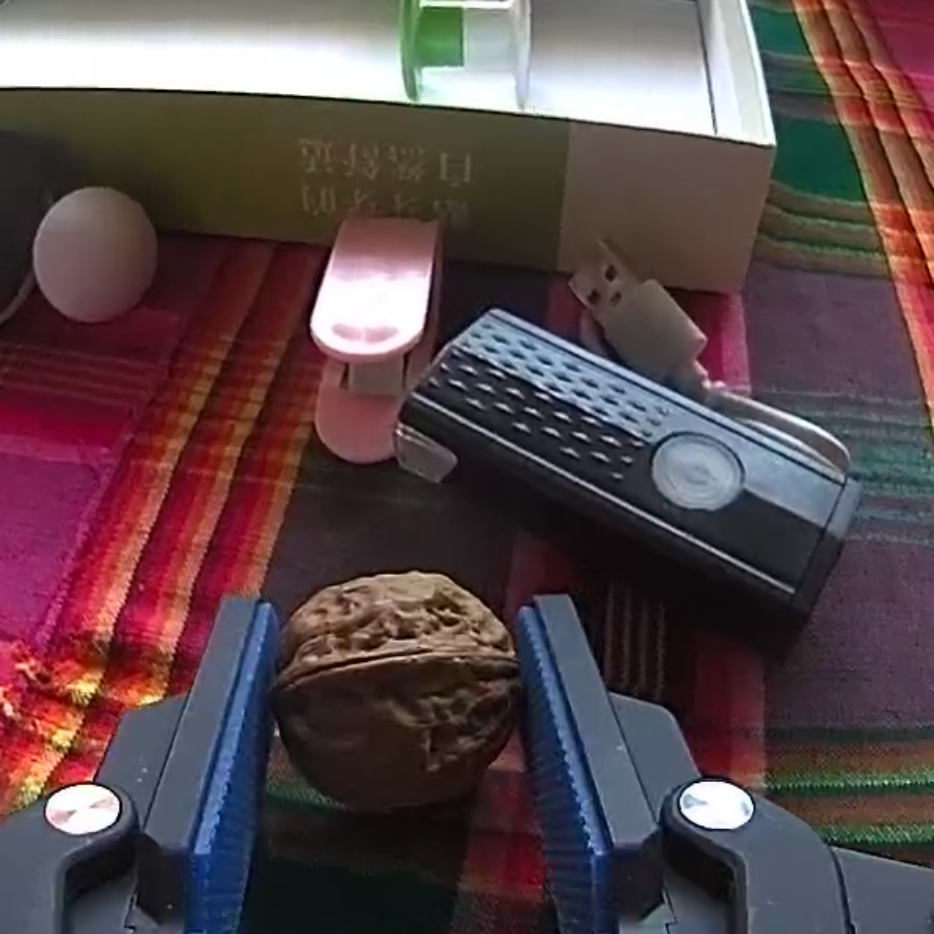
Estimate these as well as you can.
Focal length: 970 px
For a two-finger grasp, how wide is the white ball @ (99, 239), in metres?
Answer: 0.023
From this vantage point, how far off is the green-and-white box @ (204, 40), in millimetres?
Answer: 264
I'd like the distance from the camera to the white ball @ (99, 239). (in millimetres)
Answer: 172
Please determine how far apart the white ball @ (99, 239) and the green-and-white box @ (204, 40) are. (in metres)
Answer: 0.117
